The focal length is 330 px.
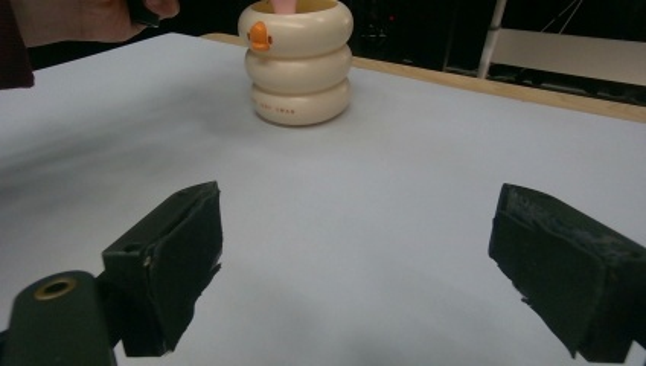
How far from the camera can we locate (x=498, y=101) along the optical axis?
355 mm

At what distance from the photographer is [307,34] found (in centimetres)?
26.6

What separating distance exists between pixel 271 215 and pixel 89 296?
172 millimetres

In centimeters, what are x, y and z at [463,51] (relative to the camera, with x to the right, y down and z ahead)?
(71.5, -66.4, 166.6)

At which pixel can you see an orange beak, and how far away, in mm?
[259,37], 266 mm

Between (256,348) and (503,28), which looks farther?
(503,28)

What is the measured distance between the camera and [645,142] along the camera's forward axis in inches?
11.17

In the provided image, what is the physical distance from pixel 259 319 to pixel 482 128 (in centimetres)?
26.0

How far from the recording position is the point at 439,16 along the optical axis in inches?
61.88

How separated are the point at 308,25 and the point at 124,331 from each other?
254 millimetres

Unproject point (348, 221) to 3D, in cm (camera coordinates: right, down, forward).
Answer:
(1.7, 2.6, 22.0)

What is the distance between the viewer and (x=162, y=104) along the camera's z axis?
1.220 feet

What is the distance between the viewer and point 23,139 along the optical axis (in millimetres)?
319

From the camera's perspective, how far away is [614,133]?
29.7 cm

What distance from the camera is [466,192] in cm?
23.9

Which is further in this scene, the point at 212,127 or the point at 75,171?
the point at 212,127

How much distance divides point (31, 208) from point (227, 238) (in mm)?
156

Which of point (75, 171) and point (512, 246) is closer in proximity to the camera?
point (512, 246)
